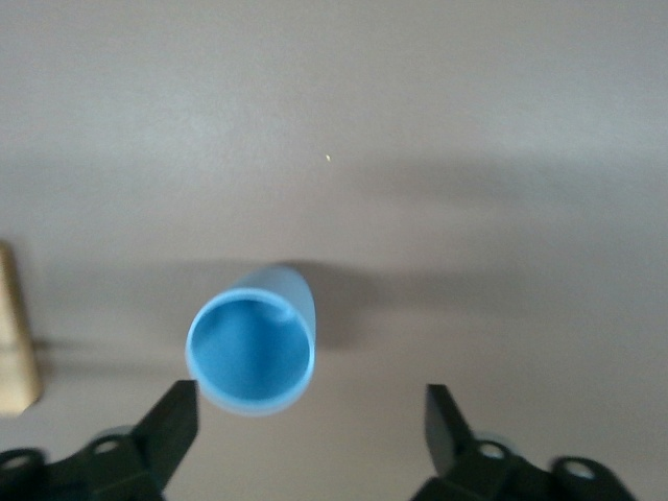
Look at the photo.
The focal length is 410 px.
Less than 20 cm from the camera: is that where the spot at pixel (640, 294) is? (yes/no) -> No.
Along the viewing direction, how far away is the spot at pixel (586, 163)? Answer in centimetres. Just the number. -> 31.7
For this image, determine the depth of the spot at pixel (490, 337). Answer in centimetres. Just the number. -> 35.4
How far apart are the spot at pixel (421, 341) and the spot at pixel (640, 294) in real space, point to point? Answer in centimetres. Just the number. -> 19.1
I'm checking: the spot at pixel (421, 341) further than 21 cm from the camera? (yes/no) -> Yes.
What's the as-the-crow-flies distance from the spot at pixel (391, 373) to the spot at pixel (586, 163)? Answer in centimetres. Just the number. -> 23.6
